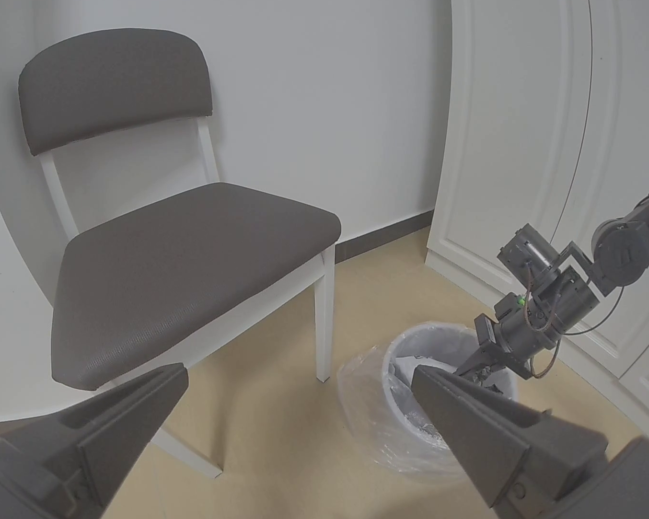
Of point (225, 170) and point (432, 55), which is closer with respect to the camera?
point (225, 170)

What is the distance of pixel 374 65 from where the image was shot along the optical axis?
67.5 centimetres

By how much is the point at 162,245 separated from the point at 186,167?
33.7 cm

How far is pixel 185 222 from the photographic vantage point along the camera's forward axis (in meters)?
0.350

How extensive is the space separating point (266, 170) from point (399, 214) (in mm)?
669

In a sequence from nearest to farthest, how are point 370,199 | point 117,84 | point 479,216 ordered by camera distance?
point 117,84
point 479,216
point 370,199

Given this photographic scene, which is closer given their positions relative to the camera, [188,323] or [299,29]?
[188,323]

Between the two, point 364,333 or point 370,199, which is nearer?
point 364,333

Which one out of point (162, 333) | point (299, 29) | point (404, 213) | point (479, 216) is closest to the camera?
point (162, 333)

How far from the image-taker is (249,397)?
54.5 cm

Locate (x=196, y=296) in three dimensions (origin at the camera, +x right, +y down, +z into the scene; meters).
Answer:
(-0.121, 0.036, 0.217)

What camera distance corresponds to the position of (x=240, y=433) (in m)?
0.468

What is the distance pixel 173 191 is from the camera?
1.763 feet

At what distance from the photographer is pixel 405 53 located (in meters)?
0.709

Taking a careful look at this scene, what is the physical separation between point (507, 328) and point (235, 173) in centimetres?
66.2

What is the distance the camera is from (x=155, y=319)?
0.621ft

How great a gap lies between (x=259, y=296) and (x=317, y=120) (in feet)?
1.957

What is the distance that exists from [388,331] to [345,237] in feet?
1.333

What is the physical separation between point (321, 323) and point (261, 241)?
23.0cm

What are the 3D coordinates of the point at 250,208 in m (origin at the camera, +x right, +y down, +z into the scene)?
(-0.120, -0.084, 0.387)

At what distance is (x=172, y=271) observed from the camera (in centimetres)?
24.8

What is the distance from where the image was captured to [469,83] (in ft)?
1.862

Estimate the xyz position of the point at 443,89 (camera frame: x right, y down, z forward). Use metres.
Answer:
(0.531, -0.721, 0.891)
